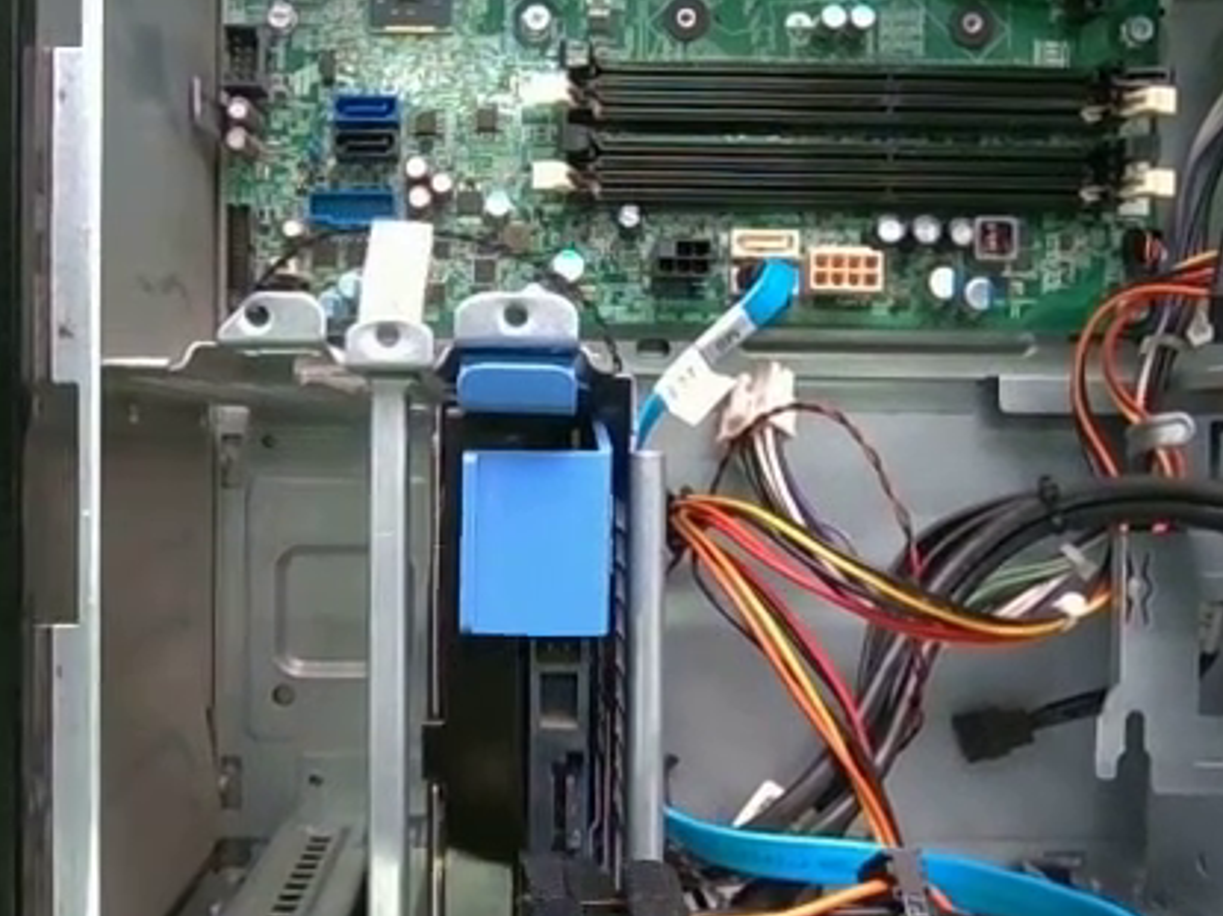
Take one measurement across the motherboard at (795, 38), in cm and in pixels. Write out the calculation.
Physical span ≈ 24.2 cm
Endpoints: (225, 38), (1162, 38)
Apparent span = 1162 - 225 = 937 px
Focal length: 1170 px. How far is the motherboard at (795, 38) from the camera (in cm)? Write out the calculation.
Depth = focal length × physical span / apparent span = 1170 × 24.2 / 937 = 30.2 cm
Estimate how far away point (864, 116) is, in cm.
29.7
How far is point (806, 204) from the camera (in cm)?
29.7
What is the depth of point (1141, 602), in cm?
26.3
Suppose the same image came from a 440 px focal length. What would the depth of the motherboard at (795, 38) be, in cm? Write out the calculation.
Depth = focal length × physical span / apparent span = 440 × 24.2 / 937 = 11.4 cm
